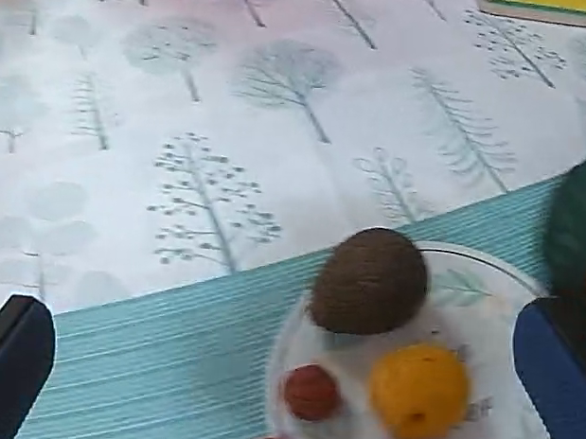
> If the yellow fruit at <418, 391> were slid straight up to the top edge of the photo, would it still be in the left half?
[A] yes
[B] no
[B]
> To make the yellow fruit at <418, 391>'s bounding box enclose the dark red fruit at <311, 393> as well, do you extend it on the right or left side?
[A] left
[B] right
[A]
